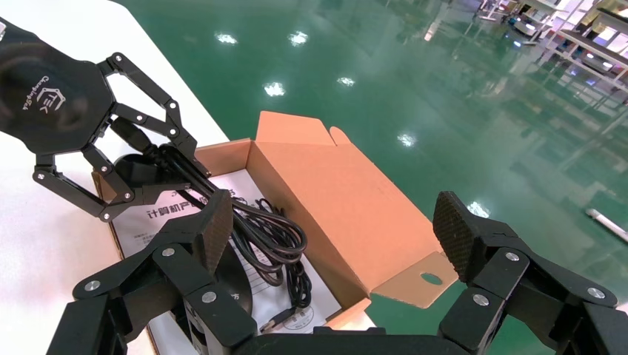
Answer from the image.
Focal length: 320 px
The depth gap between the point at column 524, row 302 and the farther point at column 26, row 186 is 23.9 centimeters.
By my estimate, the point at column 282, row 289 is 33.0 centimeters from the camera.
The z-distance from the camera to the point at column 249, row 234 is 30.5 centimeters.
The camera is separated from the point at column 476, row 337 by 6.9 centimeters.
The Euclidean distance from the point at column 109, row 231 to the point at column 524, row 302 measures 36.2 centimeters.
